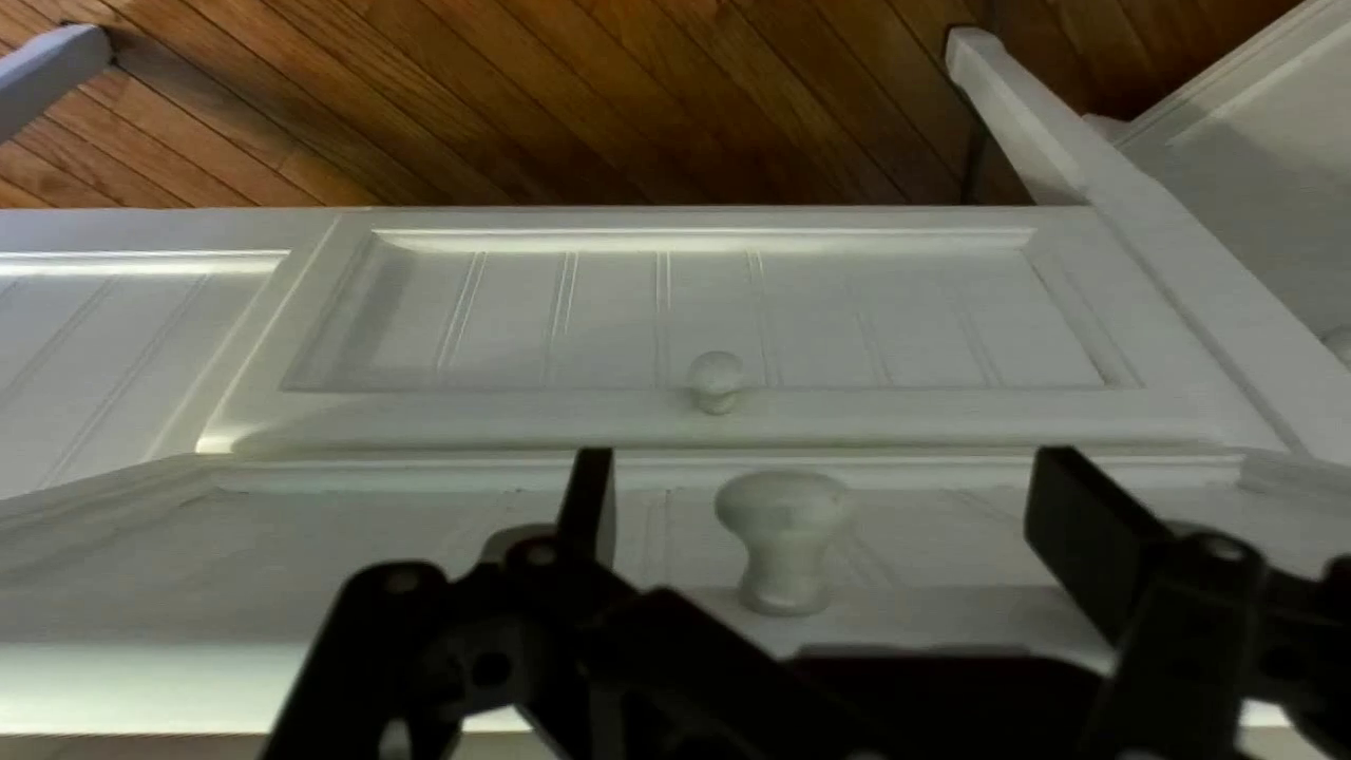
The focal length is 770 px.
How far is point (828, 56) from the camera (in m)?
0.926
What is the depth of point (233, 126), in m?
0.944
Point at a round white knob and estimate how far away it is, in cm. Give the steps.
Pixel: (715, 371)
Endpoints: (716, 350), (716, 414)
Size in pixels = 414 - 350 = 64 px
Actual size ~ 2.9 cm
Distance = focal length * actual size / size in pixels = 770 * 2.9 / 64 = 34.9 cm
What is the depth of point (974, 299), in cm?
45.6
